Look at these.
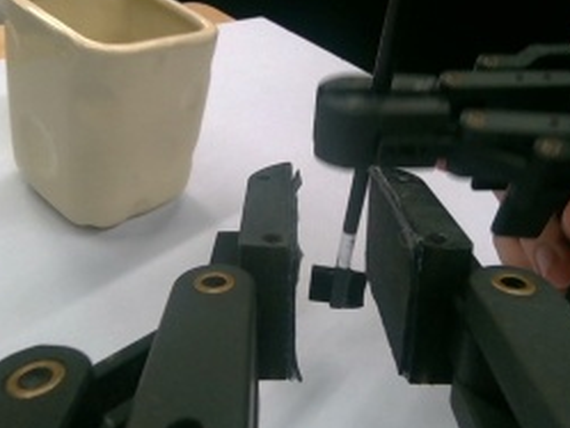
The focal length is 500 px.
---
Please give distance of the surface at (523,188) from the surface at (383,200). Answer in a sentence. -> The 3D distance between the surface at (523,188) and the surface at (383,200) comes to 3.3 inches.
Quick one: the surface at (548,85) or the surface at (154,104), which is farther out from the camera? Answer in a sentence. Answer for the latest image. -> Of the surface at (154,104) and the surface at (548,85), the one sitting further away is the surface at (154,104).
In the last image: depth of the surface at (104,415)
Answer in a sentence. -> The surface at (104,415) lies at roughly 2.5 inches from the camera.
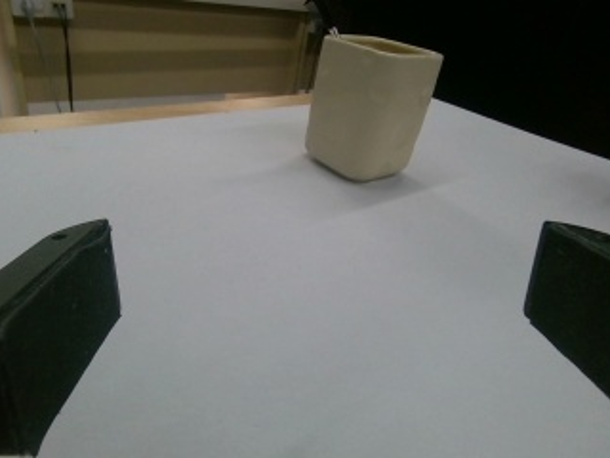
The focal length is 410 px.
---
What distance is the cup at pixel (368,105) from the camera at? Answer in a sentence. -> From the lens, the cup at pixel (368,105) is about 12.9 inches away.
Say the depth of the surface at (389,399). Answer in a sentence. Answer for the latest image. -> The estimated depth of the surface at (389,399) from the camera is 7.2 inches.
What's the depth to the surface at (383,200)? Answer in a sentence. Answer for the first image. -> The distance between the lens and the surface at (383,200) is 3.8 inches.
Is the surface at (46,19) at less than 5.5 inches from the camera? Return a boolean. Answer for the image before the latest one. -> False
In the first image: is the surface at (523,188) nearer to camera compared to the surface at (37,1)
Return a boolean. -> True
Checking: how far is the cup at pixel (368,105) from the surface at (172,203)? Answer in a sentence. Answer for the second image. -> The real-world distance between the cup at pixel (368,105) and the surface at (172,203) is approximately 6.6 inches.
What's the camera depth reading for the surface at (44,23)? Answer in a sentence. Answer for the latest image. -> From the lens, the surface at (44,23) is about 48.7 inches away.
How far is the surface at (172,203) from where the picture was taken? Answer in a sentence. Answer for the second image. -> The surface at (172,203) lies at roughly 11.3 inches from the camera.
